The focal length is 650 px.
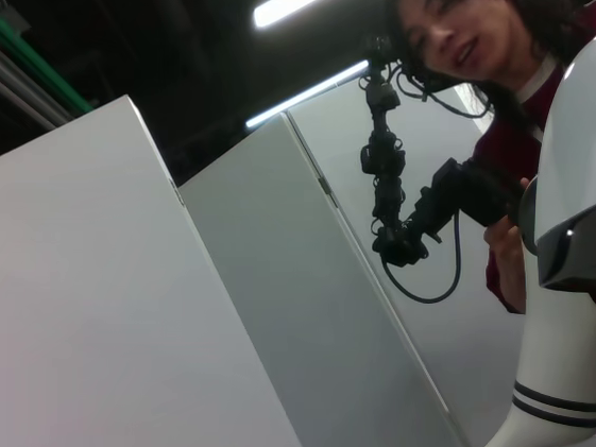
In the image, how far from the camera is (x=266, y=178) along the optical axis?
1.426 meters

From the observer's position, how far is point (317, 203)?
136.8 centimetres

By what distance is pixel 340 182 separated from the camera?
4.475 feet

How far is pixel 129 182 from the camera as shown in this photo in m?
0.916

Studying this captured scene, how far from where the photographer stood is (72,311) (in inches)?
34.23

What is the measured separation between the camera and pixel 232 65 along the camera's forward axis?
429.3cm

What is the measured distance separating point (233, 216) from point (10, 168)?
0.582 m

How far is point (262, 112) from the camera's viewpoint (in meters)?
4.384

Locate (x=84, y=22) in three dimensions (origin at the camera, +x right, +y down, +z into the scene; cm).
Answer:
(-124.4, -117.2, 375.7)

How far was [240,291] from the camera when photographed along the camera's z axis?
1.384m

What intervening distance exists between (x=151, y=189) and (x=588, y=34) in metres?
0.639

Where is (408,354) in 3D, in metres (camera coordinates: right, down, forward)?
(0.209, 0.248, 1.242)

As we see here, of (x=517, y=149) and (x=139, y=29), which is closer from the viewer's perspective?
(x=517, y=149)

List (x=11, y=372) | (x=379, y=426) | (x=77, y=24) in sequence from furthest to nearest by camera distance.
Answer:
(x=77, y=24) > (x=379, y=426) > (x=11, y=372)

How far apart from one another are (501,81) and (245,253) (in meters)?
0.658

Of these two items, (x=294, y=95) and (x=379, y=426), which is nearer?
(x=379, y=426)

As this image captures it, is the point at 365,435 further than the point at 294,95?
No

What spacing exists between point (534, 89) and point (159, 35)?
3528 millimetres

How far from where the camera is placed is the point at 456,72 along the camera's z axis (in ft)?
3.154

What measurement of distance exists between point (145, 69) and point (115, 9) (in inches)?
27.66

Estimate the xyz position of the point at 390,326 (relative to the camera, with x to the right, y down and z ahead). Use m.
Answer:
(0.178, 0.200, 1.261)

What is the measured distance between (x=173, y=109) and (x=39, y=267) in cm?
371.3

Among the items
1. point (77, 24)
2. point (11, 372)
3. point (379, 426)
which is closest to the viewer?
point (11, 372)
